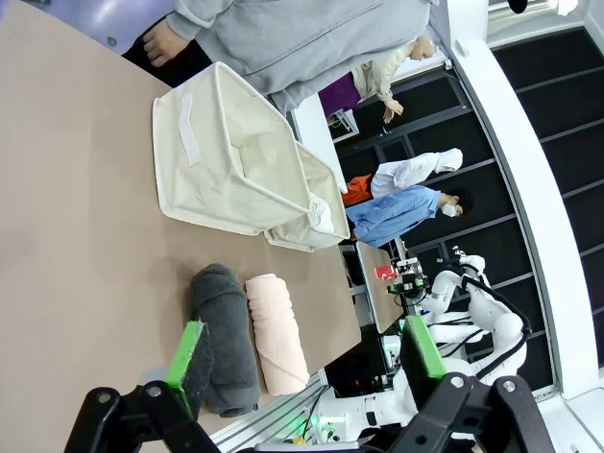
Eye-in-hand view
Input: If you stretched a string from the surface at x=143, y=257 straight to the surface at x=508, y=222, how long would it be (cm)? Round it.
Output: about 407 centimetres
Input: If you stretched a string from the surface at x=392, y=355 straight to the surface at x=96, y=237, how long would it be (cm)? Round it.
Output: about 200 centimetres
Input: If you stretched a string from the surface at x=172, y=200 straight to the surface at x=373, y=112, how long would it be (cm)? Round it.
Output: about 401 centimetres
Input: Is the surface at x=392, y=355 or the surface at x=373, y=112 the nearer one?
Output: the surface at x=392, y=355
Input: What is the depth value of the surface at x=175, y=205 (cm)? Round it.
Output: about 48 centimetres
